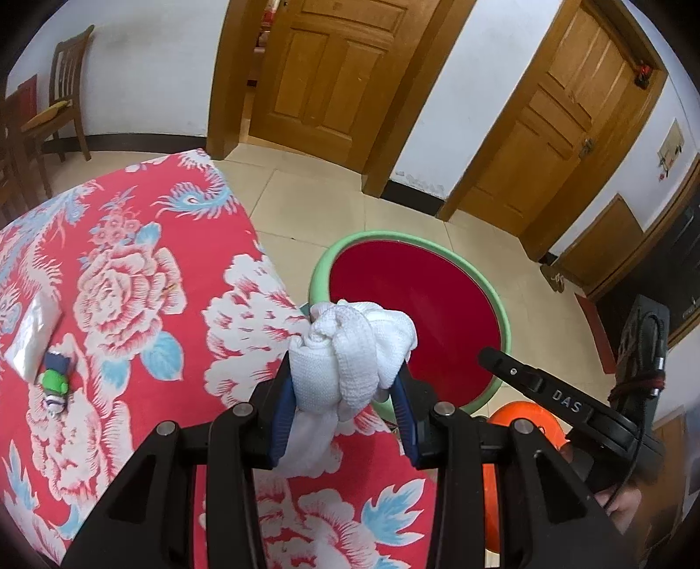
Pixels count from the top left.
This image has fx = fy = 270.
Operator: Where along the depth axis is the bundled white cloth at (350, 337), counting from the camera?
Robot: 9.6 centimetres
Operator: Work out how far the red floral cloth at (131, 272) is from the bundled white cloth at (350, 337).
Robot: 20.9 centimetres
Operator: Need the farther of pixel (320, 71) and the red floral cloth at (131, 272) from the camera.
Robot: pixel (320, 71)
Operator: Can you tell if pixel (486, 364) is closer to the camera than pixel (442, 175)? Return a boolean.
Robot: true
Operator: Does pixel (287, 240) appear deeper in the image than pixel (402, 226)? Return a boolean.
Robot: false
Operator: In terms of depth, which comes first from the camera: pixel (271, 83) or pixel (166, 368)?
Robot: pixel (166, 368)
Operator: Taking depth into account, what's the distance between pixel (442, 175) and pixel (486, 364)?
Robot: 132.5 centimetres
